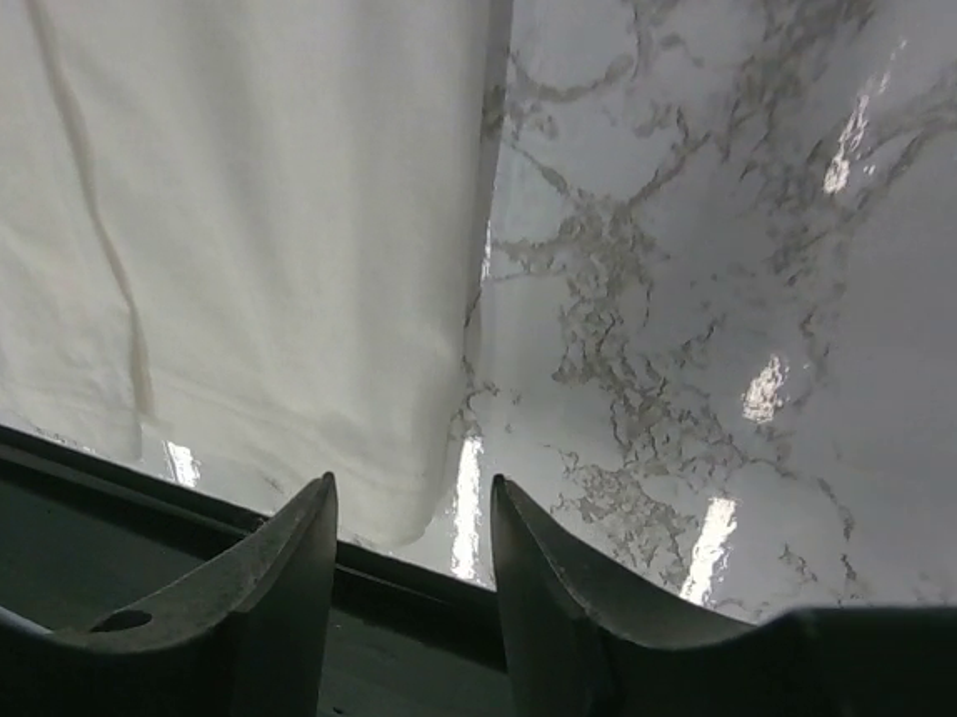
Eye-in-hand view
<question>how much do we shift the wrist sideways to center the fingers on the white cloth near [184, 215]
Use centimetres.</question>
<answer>Probably 6.3 centimetres to the left.</answer>
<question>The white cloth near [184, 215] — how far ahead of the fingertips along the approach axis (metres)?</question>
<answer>Looks like 0.076 metres.</answer>
